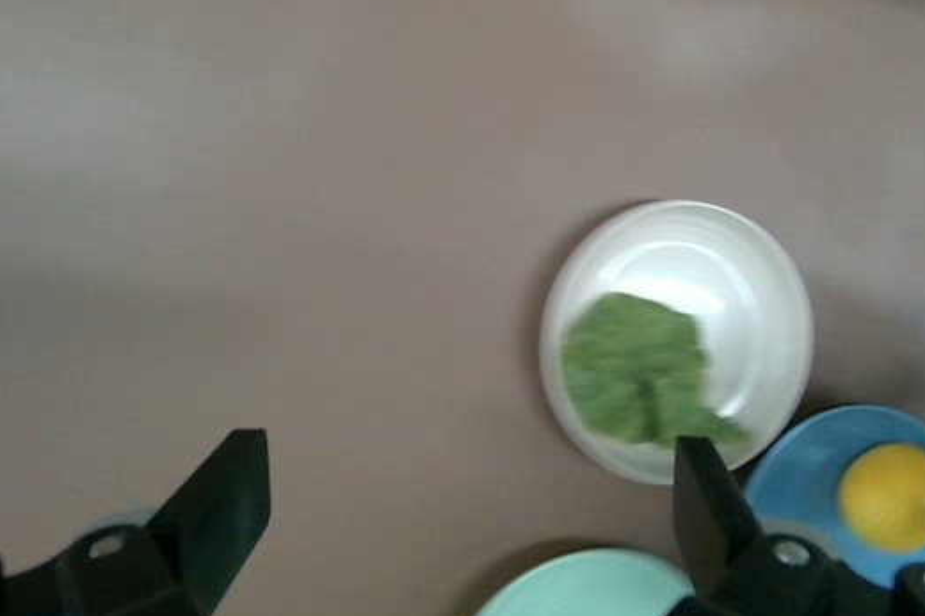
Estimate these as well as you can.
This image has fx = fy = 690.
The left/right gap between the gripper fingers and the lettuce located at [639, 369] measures 0.10 meters right.
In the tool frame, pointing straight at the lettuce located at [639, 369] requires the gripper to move down.
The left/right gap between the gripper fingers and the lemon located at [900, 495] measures 0.27 meters right.
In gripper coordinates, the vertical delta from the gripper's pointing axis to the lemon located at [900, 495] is 0.16 meters down.
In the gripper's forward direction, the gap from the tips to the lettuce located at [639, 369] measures 0.31 meters.
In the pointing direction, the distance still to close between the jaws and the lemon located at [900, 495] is 0.28 meters.
